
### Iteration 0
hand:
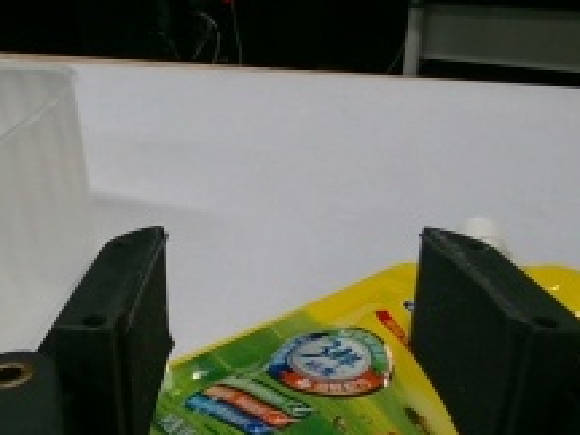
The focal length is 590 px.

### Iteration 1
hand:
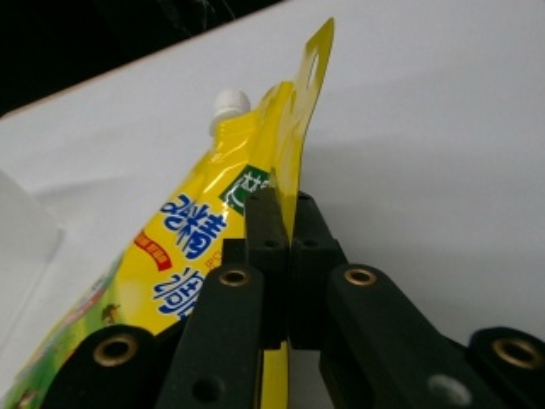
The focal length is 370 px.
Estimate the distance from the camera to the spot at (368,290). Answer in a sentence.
From the viewpoint of this photo, the spot at (368,290) is 0.069 m away.
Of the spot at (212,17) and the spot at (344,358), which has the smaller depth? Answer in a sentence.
Between the spot at (344,358) and the spot at (212,17), the nearer to the camera turns out to be the spot at (344,358).
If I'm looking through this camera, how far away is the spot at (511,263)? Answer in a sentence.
Measured from the camera, the spot at (511,263) is 0.139 m away.
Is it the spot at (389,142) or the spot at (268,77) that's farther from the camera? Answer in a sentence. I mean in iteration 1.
Between the spot at (389,142) and the spot at (268,77), the more distant from the lens is the spot at (268,77).
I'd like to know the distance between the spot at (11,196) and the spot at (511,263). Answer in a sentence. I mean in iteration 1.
A string stretched from the spot at (11,196) to the spot at (511,263) would measure 0.287 m.
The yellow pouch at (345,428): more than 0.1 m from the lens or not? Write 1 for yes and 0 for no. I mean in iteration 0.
1
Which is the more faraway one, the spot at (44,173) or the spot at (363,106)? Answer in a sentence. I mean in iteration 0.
From the camera's viewpoint, the farther of the spot at (44,173) and the spot at (363,106) is the spot at (363,106).
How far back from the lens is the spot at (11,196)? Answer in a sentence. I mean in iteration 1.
From the lens, the spot at (11,196) is about 0.242 m away.
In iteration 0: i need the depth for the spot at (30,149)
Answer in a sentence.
The spot at (30,149) lies at roughly 0.219 m from the camera.
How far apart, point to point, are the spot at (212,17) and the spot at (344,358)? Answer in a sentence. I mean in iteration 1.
The segment joining the spot at (212,17) and the spot at (344,358) has a length of 1.950 m.
